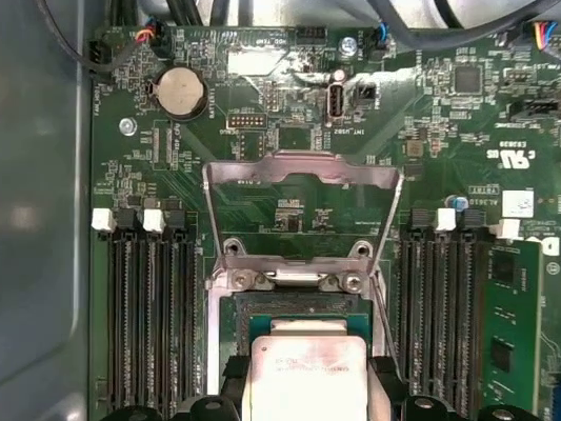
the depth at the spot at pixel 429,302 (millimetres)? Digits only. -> 175
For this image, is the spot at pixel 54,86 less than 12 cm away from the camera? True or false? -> false
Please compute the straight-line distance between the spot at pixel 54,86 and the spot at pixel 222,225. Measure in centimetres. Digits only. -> 8.4
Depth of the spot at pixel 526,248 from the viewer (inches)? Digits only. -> 5.8
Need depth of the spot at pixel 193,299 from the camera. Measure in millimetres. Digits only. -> 179
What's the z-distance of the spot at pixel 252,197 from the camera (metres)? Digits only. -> 0.180
